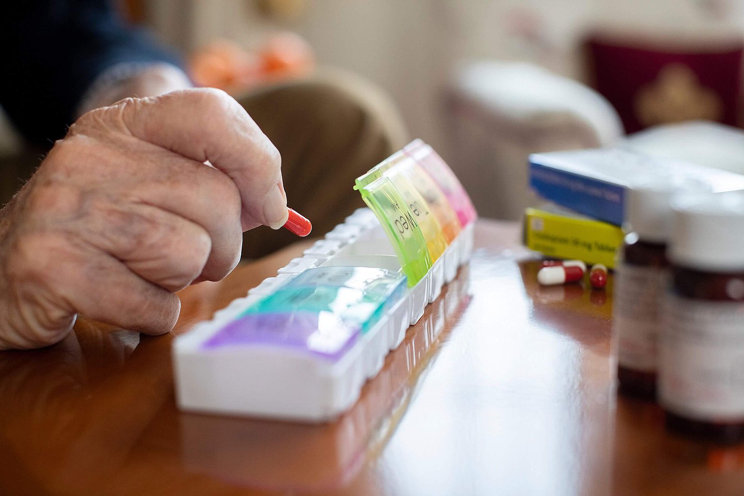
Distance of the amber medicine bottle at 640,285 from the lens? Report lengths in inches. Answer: 17.9
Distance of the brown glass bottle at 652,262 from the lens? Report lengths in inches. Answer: 17.7
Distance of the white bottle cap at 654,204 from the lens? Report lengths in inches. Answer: 17.7
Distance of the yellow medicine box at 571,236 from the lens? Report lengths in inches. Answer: 26.2
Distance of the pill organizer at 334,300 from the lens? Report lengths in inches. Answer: 19.4
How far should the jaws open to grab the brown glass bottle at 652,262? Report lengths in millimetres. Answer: 41
